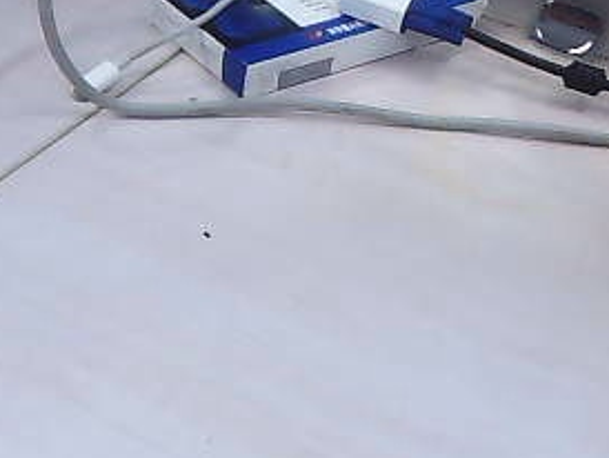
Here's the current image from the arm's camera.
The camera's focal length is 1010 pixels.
Give the depth of the spot at (234, 370) relative to the camera. (in cm) Round it. Number only. -> 40
Is the spot at (470, 345) nearer the camera than the spot at (294, 118), or is it the reverse? -> spot at (470, 345)
Could you estimate how far the spot at (241, 43) is from the camera? (in cm) Round it. Number only. -> 57
Does the spot at (130, 390) appear deeper in the image than the spot at (134, 81)? True or false? -> false
